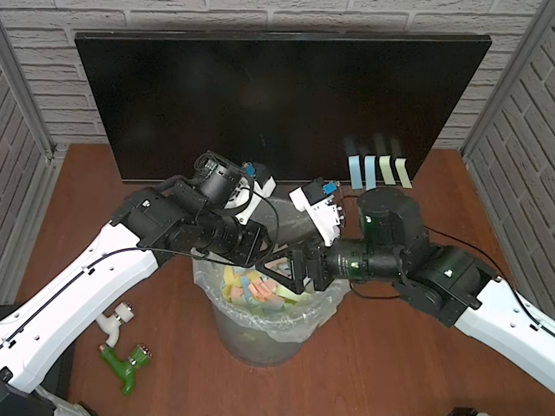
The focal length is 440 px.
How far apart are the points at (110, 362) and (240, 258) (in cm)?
41.3
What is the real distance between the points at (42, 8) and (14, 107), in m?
0.272
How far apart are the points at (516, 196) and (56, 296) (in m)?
1.060
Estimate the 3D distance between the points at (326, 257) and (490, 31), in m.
0.747
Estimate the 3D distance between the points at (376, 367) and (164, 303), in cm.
44.8
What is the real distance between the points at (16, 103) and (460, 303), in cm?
106.4
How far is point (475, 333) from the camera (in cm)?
48.8
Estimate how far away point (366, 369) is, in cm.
86.0
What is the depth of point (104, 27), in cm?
98.3
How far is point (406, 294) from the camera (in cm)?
53.0
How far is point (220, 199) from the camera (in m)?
0.560
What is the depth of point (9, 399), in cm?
38.6
